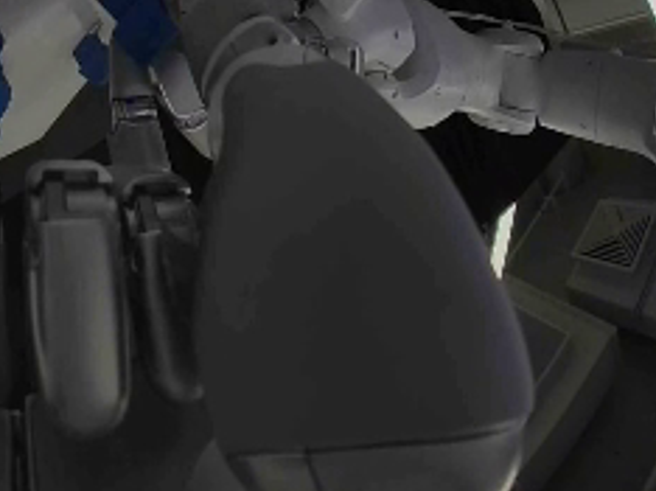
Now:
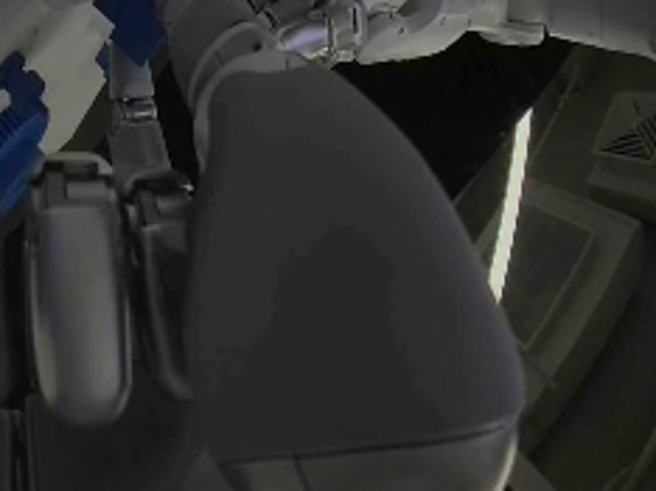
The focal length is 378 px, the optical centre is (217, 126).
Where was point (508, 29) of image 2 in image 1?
[499, 114]
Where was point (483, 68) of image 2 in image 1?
[469, 154]
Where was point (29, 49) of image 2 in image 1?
out of view
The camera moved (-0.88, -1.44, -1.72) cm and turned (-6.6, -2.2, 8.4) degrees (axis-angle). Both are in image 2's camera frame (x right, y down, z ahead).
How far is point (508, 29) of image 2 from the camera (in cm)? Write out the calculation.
Match in image 1: (499, 114)
Lens distortion: too large to triangulate
Depth ≈ 43.1 cm
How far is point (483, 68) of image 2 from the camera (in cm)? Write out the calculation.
Match in image 1: (469, 154)
Lens distortion: too large to triangulate
Depth ≈ 125.2 cm
